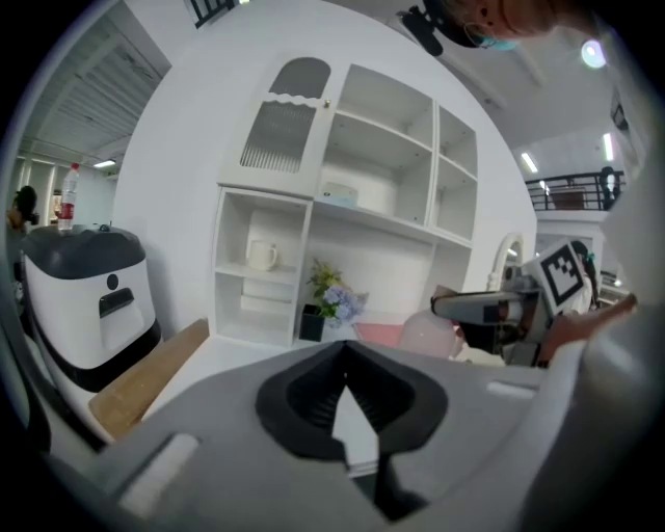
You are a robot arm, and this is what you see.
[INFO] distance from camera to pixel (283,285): 69.3 cm
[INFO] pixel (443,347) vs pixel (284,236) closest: Pixel (443,347)
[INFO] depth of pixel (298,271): 46.7 cm
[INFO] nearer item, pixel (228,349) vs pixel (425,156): Pixel (228,349)
